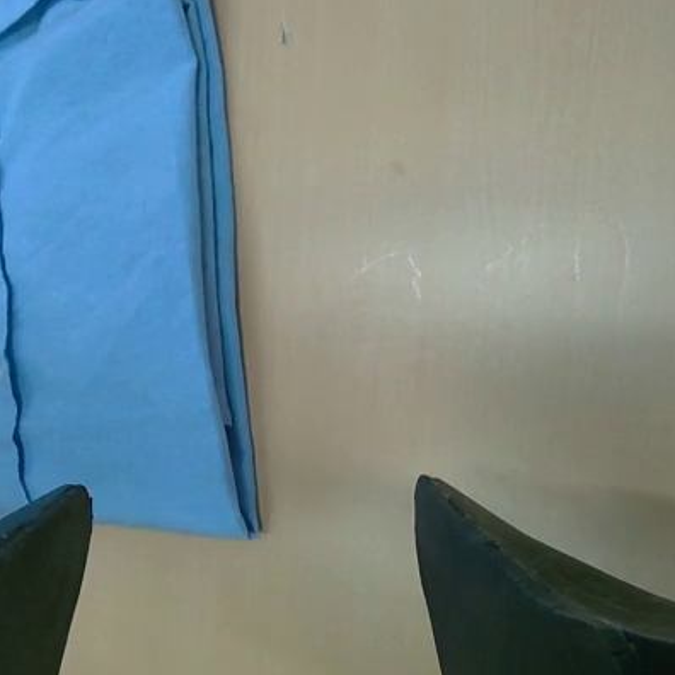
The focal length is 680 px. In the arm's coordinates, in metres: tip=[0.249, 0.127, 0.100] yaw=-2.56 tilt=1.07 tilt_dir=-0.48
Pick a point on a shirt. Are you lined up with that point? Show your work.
Shirt: pixel (67, 287)
Where the gripper would land if it went straight down: (426, 468)
Offset right in the picture: about -0.147 m
Offset up in the picture: about 0.071 m
Picture right, in the arm's axes = (cos(yaw), sin(yaw)) = (cos(-2.56), sin(-2.56)) = (-0.836, -0.549)
Picture up, in the arm's axes = (-sin(yaw), cos(yaw)) = (0.549, -0.836)
Move = offset right * picture right + offset up * picture up = -0.147 * (-0.836, -0.549) + 0.071 * (0.549, -0.836) = (0.162, 0.021) m
New position = tip + move = (0.249, 0.127) + (0.162, 0.021) = (0.411, 0.148) m
Length of the move = sqrt(0.162^2 + 0.021^2) = 0.163 m
Lined up (within 0.02 m)? 0.163 >= 0.02, so no
